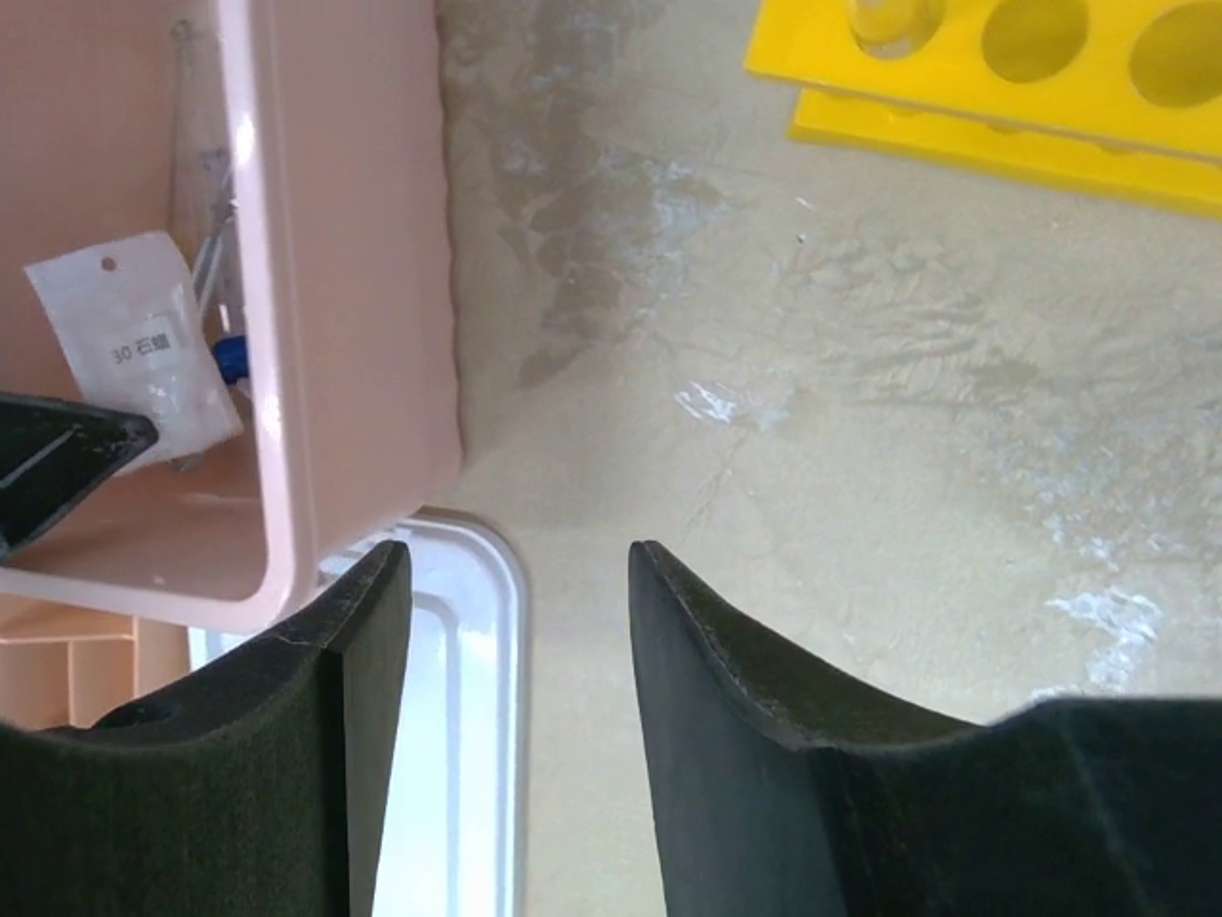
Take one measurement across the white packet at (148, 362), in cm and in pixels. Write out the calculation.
True size ≈ 9.2 cm
Edges: (95, 247), (191, 453)
Apparent size = √((191 - 95)² + (453 - 247)²) = 227 px
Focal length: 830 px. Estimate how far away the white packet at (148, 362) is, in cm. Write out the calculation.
Depth = focal length × true size / apparent size = 830 × 9.2 / 227 = 33.6 cm
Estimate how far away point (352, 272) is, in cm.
28.9
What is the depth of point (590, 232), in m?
0.346
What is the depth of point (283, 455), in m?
0.250
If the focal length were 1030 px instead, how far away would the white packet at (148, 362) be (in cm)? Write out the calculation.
Depth = focal length × true size / apparent size = 1030 × 9.2 / 227 = 41.7 cm
